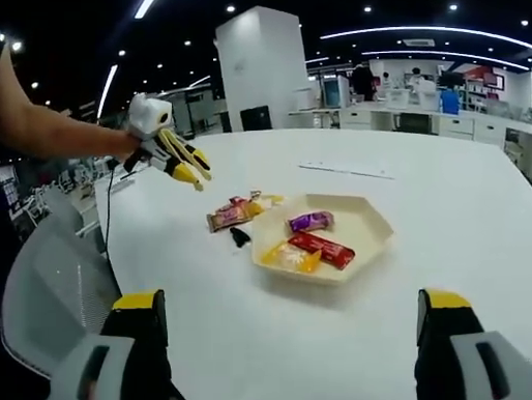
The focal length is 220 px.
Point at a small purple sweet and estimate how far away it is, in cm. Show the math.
Pixel: (315, 220)
Opposite edges: (287, 225), (332, 218)
Span in pixels = √((332 − 287)² + (225 − 218)²) = 46 px
Physical span ≈ 7.4 cm
Depth = focal length × physical span ÷ span in pixels = 220 × 7.4 ÷ 46 = 35.4 cm
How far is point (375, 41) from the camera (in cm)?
481.2
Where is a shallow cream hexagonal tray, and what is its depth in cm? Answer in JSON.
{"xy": [361, 229], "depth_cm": 33.8}
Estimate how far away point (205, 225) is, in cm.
42.7
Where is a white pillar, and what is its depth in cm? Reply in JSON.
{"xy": [260, 44], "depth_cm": 255.1}
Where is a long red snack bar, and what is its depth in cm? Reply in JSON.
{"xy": [335, 255], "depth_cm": 27.7}
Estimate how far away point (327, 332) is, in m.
0.194
